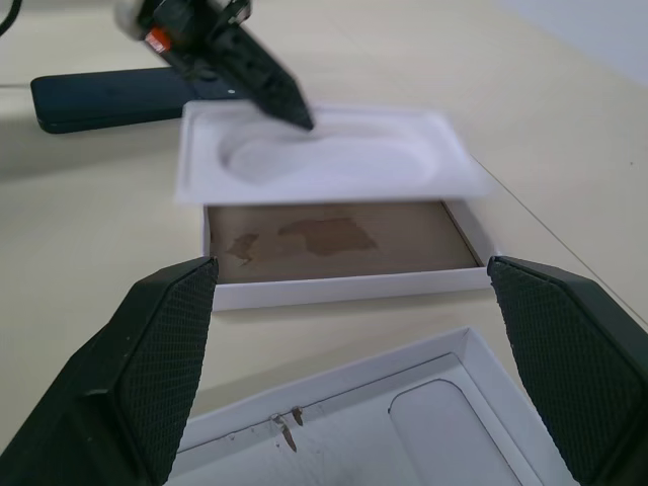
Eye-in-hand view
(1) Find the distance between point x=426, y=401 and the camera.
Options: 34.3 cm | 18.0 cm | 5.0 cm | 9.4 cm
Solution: 18.0 cm
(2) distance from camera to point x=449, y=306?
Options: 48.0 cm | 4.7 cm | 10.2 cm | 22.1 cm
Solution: 22.1 cm
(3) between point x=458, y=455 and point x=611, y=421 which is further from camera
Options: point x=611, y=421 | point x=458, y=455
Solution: point x=458, y=455
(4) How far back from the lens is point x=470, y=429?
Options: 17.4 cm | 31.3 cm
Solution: 17.4 cm
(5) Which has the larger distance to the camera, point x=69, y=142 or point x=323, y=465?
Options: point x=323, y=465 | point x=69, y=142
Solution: point x=69, y=142
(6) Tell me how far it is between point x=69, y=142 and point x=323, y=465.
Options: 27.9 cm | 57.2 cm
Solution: 27.9 cm
